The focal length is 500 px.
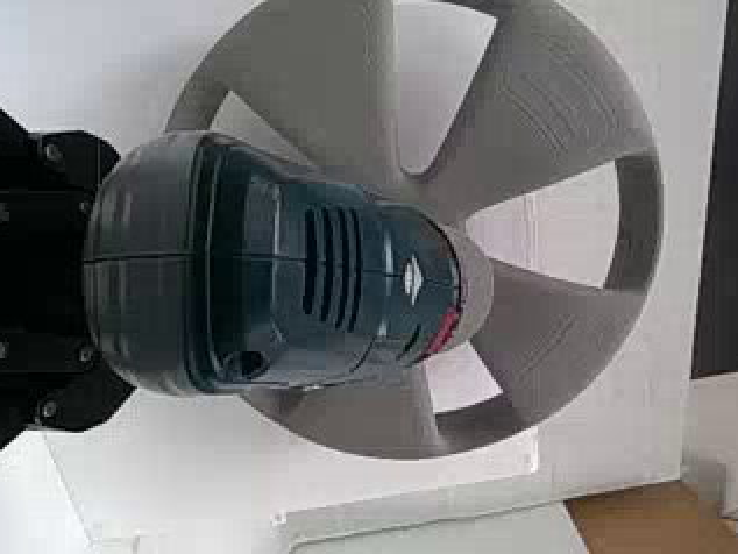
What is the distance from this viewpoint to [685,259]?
103.2cm

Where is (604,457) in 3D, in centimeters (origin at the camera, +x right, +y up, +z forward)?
(55.0, -42.2, 116.4)

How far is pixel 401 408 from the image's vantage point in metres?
0.309

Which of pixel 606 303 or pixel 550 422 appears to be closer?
pixel 606 303

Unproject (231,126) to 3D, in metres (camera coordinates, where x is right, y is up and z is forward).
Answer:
(-0.085, 0.093, 0.313)

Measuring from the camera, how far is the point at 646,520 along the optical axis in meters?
1.141

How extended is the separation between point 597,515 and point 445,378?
101.7 cm

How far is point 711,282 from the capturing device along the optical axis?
1113 mm

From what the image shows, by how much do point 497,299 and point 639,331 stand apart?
937 millimetres

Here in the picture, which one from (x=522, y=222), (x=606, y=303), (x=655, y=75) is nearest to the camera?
(x=606, y=303)

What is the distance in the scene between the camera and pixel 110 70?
319 mm

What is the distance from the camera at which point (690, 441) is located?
126.8cm

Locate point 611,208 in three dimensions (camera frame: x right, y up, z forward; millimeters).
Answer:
(469, 133, 968)

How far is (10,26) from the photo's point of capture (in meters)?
0.307

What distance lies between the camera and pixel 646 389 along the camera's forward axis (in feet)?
3.664

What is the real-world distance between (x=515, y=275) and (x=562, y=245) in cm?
76.0

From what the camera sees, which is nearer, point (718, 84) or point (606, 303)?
point (606, 303)

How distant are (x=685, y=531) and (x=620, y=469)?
178 millimetres

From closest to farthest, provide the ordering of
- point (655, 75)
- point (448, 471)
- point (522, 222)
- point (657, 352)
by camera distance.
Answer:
point (522, 222) → point (448, 471) → point (655, 75) → point (657, 352)

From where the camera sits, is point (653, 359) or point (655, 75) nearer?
point (655, 75)

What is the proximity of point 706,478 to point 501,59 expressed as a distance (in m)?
1.500

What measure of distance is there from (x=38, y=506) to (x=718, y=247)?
4.127ft

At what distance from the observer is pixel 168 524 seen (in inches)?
16.83
